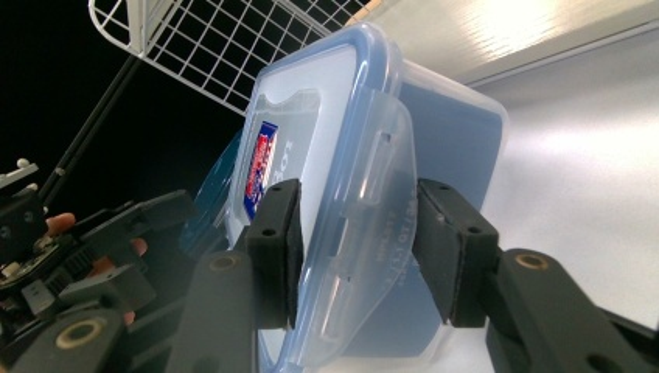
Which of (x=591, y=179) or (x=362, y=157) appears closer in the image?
(x=362, y=157)

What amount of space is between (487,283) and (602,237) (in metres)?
0.066

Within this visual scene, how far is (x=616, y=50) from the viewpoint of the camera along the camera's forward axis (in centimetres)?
13.0

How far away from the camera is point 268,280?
72 mm

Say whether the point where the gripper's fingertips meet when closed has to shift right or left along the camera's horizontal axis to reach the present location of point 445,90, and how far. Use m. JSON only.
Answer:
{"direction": "right", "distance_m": 0.027}

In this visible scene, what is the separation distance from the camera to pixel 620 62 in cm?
12.7

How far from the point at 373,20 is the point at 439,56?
0.156m

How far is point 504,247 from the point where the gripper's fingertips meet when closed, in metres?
0.066

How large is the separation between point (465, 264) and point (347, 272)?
0.031 m

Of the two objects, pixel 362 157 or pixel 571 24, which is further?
pixel 571 24

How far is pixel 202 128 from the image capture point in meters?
1.222

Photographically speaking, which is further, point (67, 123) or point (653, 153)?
point (67, 123)

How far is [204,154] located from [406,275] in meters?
1.212

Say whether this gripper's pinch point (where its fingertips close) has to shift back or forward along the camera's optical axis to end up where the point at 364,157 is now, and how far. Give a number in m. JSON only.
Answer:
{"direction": "back", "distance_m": 0.024}

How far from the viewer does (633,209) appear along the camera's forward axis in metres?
0.104

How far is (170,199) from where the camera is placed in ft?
0.851

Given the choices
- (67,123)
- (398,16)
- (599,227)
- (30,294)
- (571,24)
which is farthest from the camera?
(67,123)

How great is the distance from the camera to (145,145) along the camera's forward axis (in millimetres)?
1130

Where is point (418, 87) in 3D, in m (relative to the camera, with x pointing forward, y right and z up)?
(0.099, 0.027, 0.029)

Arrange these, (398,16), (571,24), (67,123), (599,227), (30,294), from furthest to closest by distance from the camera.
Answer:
(67,123) > (398,16) > (30,294) > (571,24) > (599,227)

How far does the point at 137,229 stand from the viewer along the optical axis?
0.251 m

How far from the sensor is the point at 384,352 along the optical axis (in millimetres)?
123

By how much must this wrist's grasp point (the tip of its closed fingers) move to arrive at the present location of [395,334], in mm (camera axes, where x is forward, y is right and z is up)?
(7, 15, -44)

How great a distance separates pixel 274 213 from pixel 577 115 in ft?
0.415

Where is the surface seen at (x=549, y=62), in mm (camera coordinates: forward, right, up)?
(152, 101, 57)

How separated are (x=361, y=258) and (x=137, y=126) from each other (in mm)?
1241

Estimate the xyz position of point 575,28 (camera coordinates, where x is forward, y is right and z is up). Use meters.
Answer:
(0.136, 0.100, 0.064)
